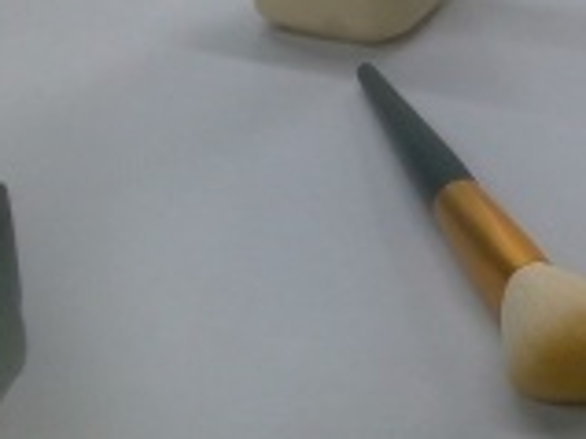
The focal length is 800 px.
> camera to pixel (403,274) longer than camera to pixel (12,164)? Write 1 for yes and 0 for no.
0
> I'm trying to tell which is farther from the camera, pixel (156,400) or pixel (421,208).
pixel (421,208)
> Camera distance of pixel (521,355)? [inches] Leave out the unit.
7.3
